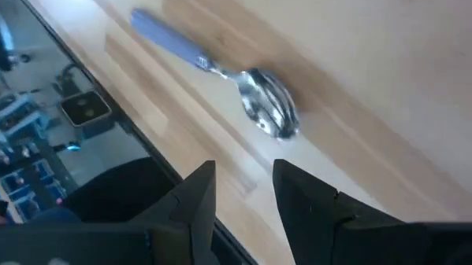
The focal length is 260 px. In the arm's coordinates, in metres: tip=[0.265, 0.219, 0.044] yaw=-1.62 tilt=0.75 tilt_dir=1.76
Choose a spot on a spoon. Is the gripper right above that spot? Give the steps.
Spoon: pixel (265, 98)
Going straight down, the gripper lands at: (289, 134)
Error right in the picture ≈ -0.019 m
Error up in the picture ≈ 0.014 m
Picture right, in the arm's axes = (cos(yaw), sin(yaw)) = (cos(-1.62), sin(-1.62)) = (-0.049, -0.999)
Picture up, in the arm's axes = (-sin(yaw), cos(yaw)) = (0.999, -0.049)
Move = error right × picture right + error up × picture up = -0.019 × (-0.049, -0.999) + 0.014 × (0.999, -0.049) = (0.015, 0.018) m
Target = tip + move = (0.265, 0.219) + (0.015, 0.018) = (0.280, 0.237) m
Length of the move = √(0.015² + 0.018²) = 0.023 m
Lined up (within 0.02 m)? 0.023 ≥ 0.02, so no
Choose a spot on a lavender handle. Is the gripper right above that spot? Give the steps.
Lavender handle: pixel (149, 26)
Going straight down, the gripper lands at: (289, 134)
Error right in the picture ≈ -0.134 m
Error up in the picture ≈ 0.038 m
Picture right, in the arm's axes = (cos(yaw), sin(yaw)) = (cos(-1.62), sin(-1.62)) = (-0.049, -0.999)
Picture up, in the arm's axes = (-sin(yaw), cos(yaw)) = (0.999, -0.049)
Move = error right × picture right + error up × picture up = -0.134 × (-0.049, -0.999) + 0.038 × (0.999, -0.049) = (0.045, 0.132) m
Target = tip + move = (0.265, 0.219) + (0.045, 0.132) = (0.310, 0.351) m
Length of the move = √(0.045² + 0.132²) = 0.139 m
Lined up (within 0.02 m)? 0.139 ≥ 0.02, so no
